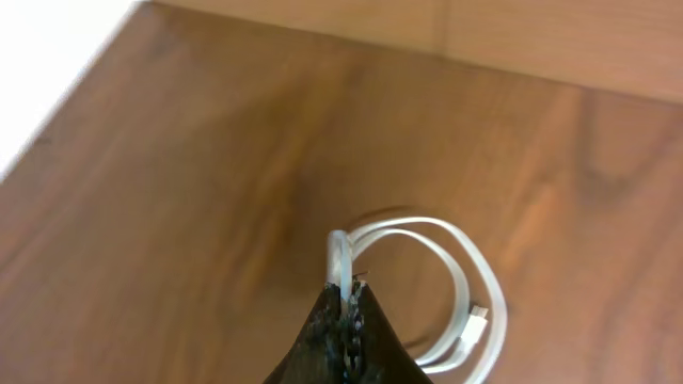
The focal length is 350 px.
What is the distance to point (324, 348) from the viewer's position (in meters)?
0.066
